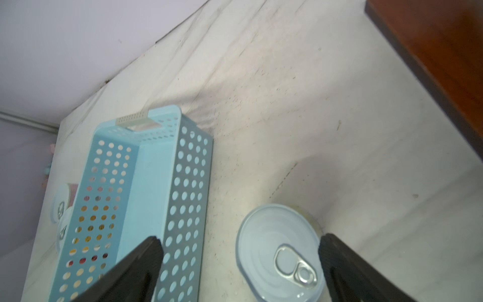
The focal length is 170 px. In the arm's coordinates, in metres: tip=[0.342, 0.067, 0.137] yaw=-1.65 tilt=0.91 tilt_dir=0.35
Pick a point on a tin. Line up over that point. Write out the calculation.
Tin: at (274, 230)
Going straight down, the gripper lands at: (273, 233)
Offset right in the picture ≈ 0.001 m
Offset up in the picture ≈ 0.002 m
Picture right, in the arm's axes = (cos(yaw), sin(yaw)) = (cos(-1.65), sin(-1.65)) = (-0.079, -0.997)
Picture up, in the arm's axes = (-sin(yaw), cos(yaw)) = (0.997, -0.079)
Move = offset right × picture right + offset up × picture up = 0.001 × (-0.079, -0.997) + 0.002 × (0.997, -0.079) = (0.002, -0.001) m
New position = tip + move = (0.342, 0.067) + (0.002, -0.001) = (0.344, 0.066) m
Length of the move = √(0.002² + (-0.001)²) = 0.002 m
Lined up before moving (within 0.02 m)? 0.002 < 0.02, so yes
